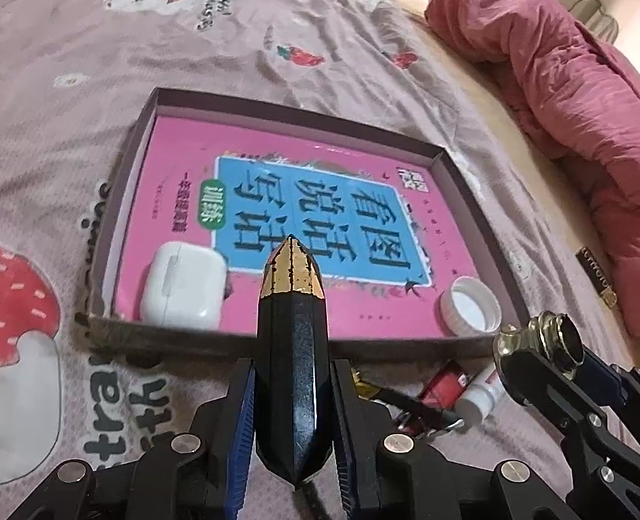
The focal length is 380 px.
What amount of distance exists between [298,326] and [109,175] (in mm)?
214

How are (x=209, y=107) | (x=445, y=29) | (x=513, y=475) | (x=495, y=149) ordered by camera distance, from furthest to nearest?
(x=445, y=29)
(x=495, y=149)
(x=209, y=107)
(x=513, y=475)

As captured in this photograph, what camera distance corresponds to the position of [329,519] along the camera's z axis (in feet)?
0.560

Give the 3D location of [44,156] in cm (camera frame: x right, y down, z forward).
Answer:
(-20.7, -8.1, 22.6)

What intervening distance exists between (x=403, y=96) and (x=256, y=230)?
395 mm

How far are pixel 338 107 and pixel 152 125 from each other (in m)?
0.227

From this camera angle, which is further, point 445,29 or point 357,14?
point 445,29

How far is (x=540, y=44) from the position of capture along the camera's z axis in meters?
0.685

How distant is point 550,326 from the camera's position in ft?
0.491

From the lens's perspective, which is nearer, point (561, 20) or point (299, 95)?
point (299, 95)

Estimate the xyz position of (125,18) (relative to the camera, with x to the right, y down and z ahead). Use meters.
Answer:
(-0.259, -0.335, 0.396)

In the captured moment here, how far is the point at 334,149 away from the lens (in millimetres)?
363

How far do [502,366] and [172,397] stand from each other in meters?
0.167

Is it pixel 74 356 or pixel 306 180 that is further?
pixel 306 180

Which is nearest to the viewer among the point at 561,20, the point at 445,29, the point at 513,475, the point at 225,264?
the point at 513,475

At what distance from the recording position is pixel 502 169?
1.545ft

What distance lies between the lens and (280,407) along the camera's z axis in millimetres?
104

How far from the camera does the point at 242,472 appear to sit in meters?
0.080

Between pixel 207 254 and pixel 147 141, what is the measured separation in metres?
0.138

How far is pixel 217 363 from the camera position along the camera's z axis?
204 mm

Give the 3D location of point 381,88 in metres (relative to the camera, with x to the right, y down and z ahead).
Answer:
(0.093, -0.252, 0.516)

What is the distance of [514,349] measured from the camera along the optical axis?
157 mm

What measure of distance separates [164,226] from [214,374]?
0.104 meters
